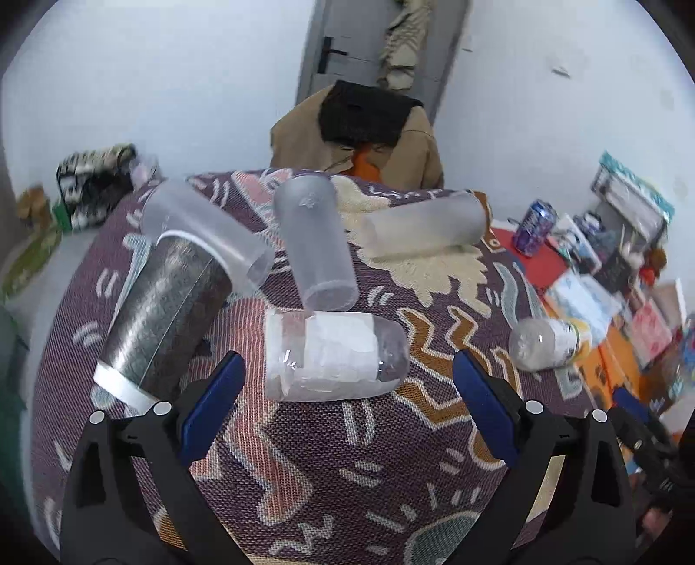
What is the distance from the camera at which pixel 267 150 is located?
57.57 inches

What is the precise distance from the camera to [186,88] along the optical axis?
3.331 feet

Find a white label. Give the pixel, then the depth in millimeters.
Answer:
(335, 356), 169 millimeters

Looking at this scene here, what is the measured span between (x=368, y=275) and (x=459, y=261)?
0.161 meters

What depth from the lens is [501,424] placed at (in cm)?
6.6

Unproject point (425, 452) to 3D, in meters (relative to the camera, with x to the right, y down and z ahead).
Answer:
(0.066, 0.147, 0.185)

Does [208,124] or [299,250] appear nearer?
[299,250]

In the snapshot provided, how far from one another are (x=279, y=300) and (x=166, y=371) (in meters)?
0.140

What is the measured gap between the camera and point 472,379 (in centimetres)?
9.3

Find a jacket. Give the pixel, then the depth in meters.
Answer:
(302, 137), 0.818 meters

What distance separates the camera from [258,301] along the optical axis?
260 mm

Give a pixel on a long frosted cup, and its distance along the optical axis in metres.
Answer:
(426, 226), 0.347 metres

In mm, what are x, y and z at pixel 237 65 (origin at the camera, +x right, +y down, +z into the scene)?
(-600, -1164, 1022)

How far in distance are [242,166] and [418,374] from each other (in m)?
1.658

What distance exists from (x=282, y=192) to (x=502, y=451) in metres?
0.306

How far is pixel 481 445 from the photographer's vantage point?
19.3 centimetres

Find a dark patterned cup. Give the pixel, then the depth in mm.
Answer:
[163,313], 155 mm

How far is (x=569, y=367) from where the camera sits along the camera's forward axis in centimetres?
27.0

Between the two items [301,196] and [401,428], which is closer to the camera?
[401,428]

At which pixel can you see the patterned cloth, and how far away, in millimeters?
(330, 470), 164 millimeters

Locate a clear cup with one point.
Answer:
(204,230)

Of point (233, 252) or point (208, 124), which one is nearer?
point (233, 252)

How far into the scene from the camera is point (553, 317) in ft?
1.148
